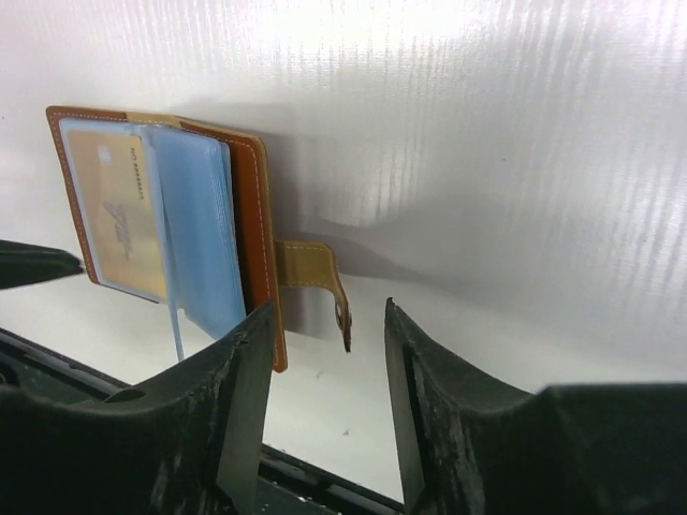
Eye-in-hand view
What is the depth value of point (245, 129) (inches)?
Around 6.9 in.
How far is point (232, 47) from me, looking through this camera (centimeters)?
Estimated at 16.4 cm.
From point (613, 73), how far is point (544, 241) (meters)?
I'd say 0.053 m.
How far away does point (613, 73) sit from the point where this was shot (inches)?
4.6 in, roughly.
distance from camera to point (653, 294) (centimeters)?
It's 13.2 cm away.
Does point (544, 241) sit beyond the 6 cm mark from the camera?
yes
